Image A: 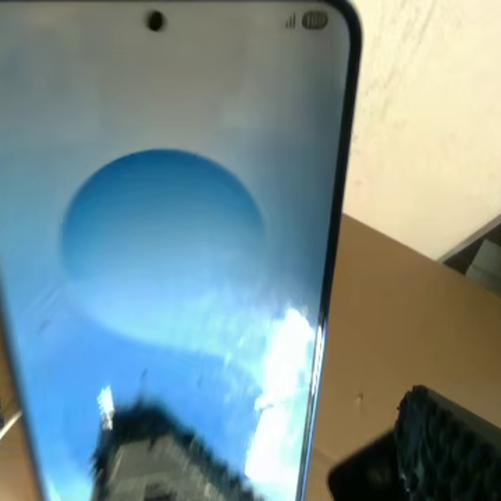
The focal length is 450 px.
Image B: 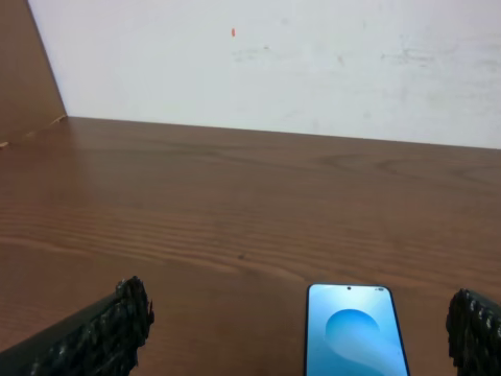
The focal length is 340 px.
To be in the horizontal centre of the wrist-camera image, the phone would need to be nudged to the left.
